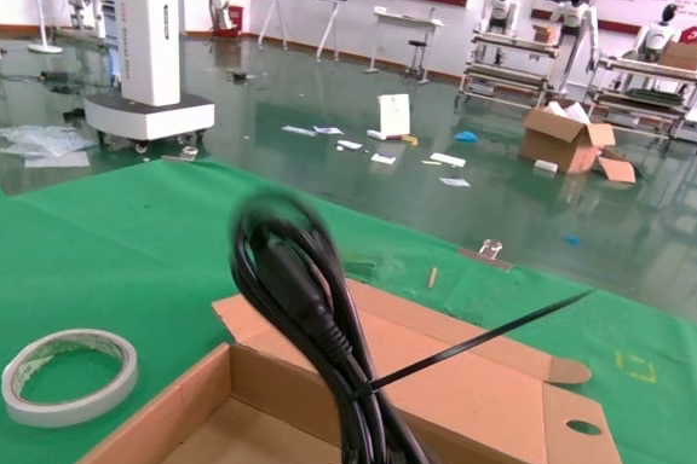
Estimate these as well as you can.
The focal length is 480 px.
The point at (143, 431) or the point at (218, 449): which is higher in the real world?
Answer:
point at (143, 431)
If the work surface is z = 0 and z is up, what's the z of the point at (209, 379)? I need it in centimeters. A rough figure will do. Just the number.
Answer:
3
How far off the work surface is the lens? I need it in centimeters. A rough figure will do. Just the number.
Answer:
27
